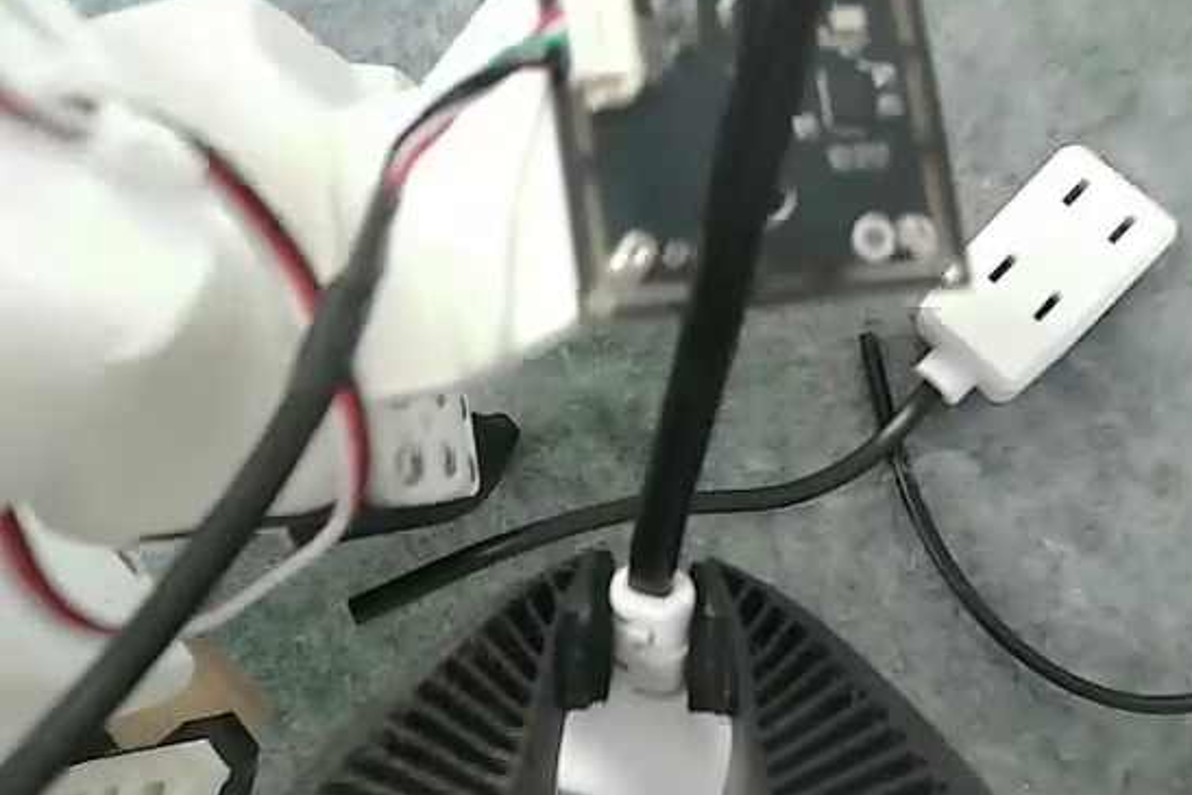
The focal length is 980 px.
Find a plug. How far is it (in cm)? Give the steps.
Position in the image: (1068, 245)
Edge pixels: (930, 383), (1130, 183)
Apparent span = sqrt((1130 - 930)^2 + (383 - 183)^2) = 283 px
True span ≈ 5.7 cm
Depth = focal length * true span / apparent span = 980 * 5.7 / 283 = 19.7 cm
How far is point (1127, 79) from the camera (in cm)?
22.8
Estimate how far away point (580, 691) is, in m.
0.112
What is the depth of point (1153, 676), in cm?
20.9
